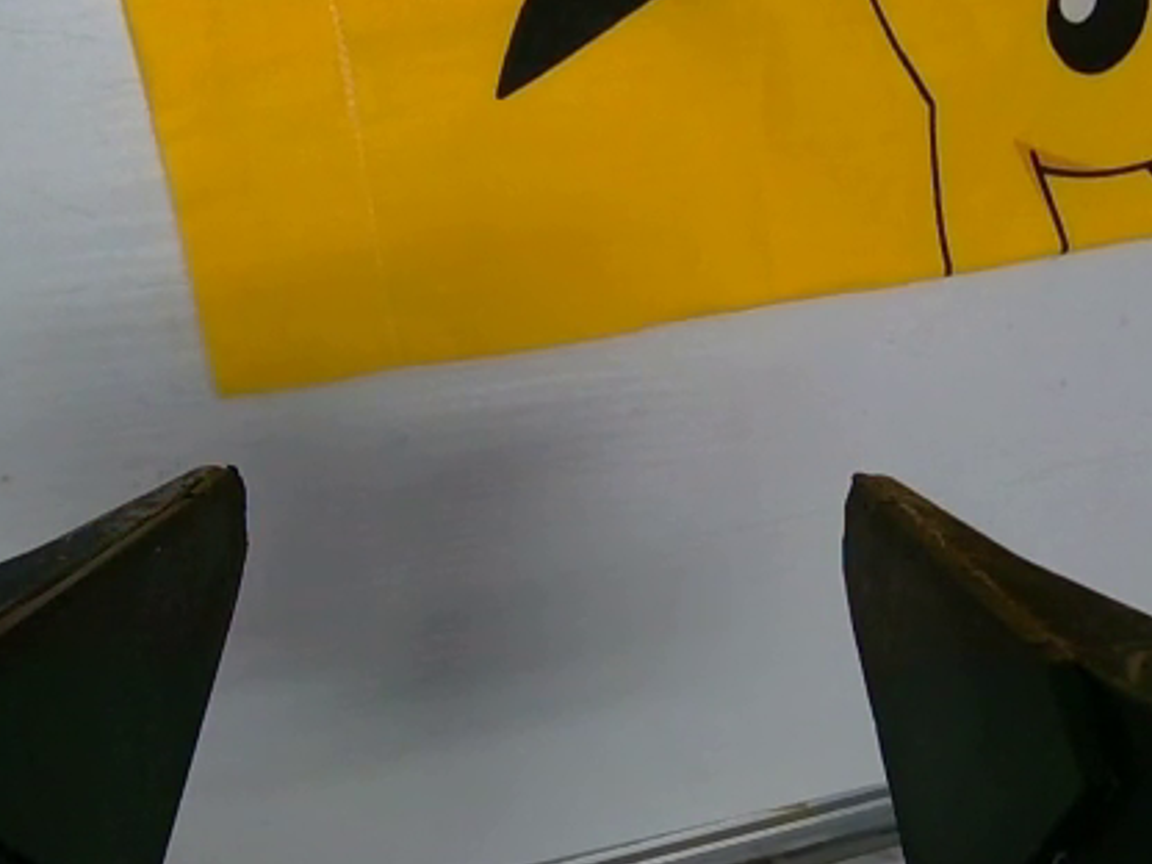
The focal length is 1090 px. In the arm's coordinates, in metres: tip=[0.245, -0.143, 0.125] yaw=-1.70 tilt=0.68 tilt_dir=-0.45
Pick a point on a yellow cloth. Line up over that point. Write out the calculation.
Yellow cloth: at (804, 26)
Going straight down, the gripper lands at: (442, 333)
Error right in the picture ~ 0.085 m
Error up in the picture ~ 0.069 m
Picture right, in the arm's axes = (cos(yaw), sin(yaw)) = (cos(-1.70), sin(-1.70)) = (-0.129, -0.992)
Picture up, in the arm's axes = (-sin(yaw), cos(yaw)) = (0.992, -0.129)
Move = error right * picture right + error up * picture up = 0.085 * (-0.129, -0.992) + 0.069 * (0.992, -0.129) = (0.057, -0.093) m
Goal = tip + move = (0.245, -0.143) + (0.057, -0.093) = (0.302, -0.236) m
Length of the move = sqrt(0.057**2 + (-0.093)**2) = 0.109 m
Already lined up (within 0.02 m)? 0.109 >= 0.02, so no
